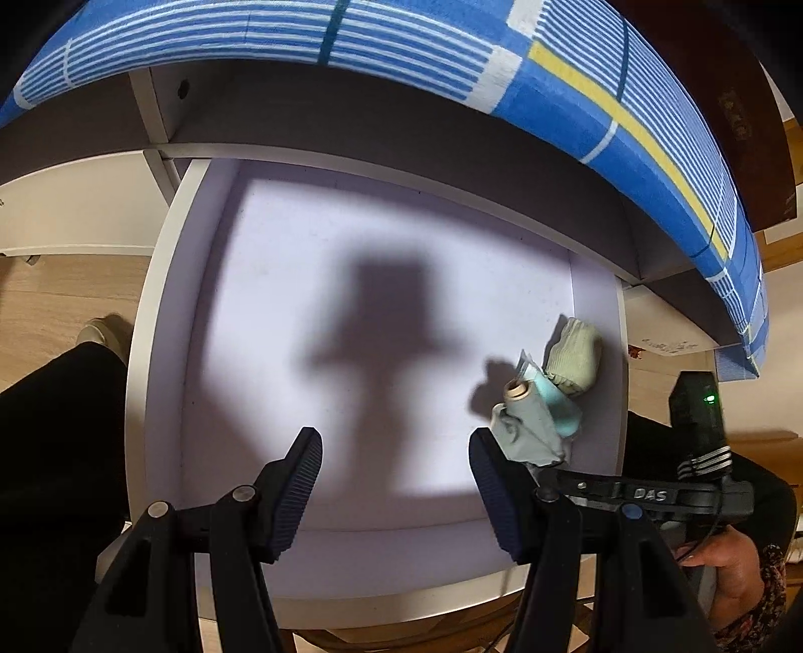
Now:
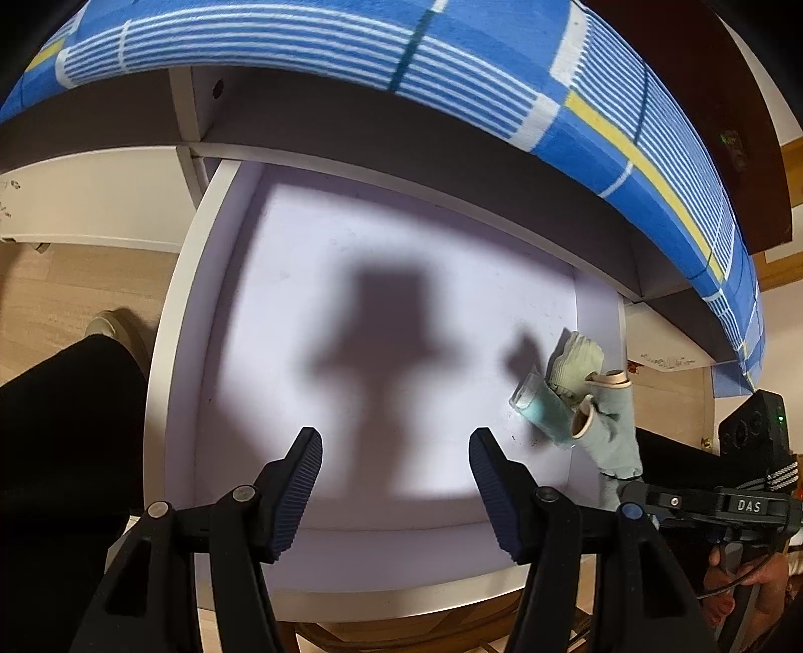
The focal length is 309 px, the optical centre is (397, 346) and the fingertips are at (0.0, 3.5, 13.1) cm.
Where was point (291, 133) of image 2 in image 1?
[258, 127]
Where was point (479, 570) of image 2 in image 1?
[480, 571]
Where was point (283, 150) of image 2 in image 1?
[250, 145]
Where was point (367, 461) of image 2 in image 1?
[367, 460]
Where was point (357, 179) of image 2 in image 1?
[330, 168]
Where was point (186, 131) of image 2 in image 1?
[153, 135]
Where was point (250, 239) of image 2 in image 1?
[228, 237]
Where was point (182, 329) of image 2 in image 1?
[158, 327]
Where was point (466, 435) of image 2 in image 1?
[465, 434]
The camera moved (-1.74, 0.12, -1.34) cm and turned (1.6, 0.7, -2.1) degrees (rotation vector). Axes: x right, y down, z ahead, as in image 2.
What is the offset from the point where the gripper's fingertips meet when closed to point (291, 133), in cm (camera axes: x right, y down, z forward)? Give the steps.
In image 1: (258, 127)
Lens distortion: too large to triangulate
Depth by eye ≈ 18.8 cm
Right of the camera ≈ -8.3 cm
Down from the camera ≈ -16.5 cm
From the fingertips = (right, down, depth) − fingertips = (-8.3, -16.5, 18.8) − (0.0, 3.5, 13.1) = (-8.3, -20.0, 5.7) cm
Between the fingers? no
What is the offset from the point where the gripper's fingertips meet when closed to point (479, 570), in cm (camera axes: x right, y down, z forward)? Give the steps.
In image 1: (480, 571)
Lens distortion: noticeable, but triangulation still works here
Corrected for the turn = (480, 571) rotated by (-1.6, -0.7, 2.1) degrees = (469, 587)
Parallax in y = 587 − 570 = 17 px
Pixels from centre = 587 − 346 = 241 px
Depth = (focal length × move down − pixels from centre × move ahead) / parallax = (309 × 0.12 − 241 × (-1.34)) / 17 = (37.08 − (-322.94)) / 17 = 360.02 / 17 = 21.2 cm
Right of the camera ≈ 7.2 cm
Down from the camera ≈ 19.7 cm
From the fingertips = (right, down, depth) − fingertips = (7.2, 19.7, 21.2) − (0.0, 3.5, 13.1) = (7.2, 16.2, 8.1) cm
Between the fingers? no
